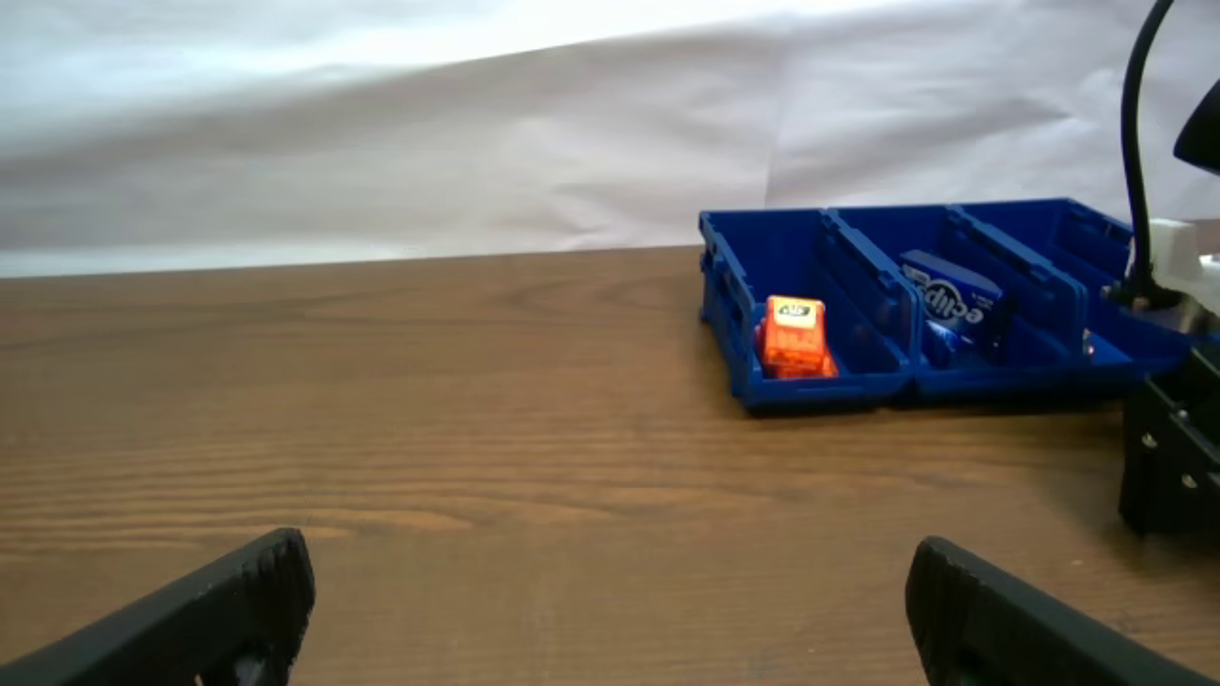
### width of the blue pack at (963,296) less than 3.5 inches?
yes

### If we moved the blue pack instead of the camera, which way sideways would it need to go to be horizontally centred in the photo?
left

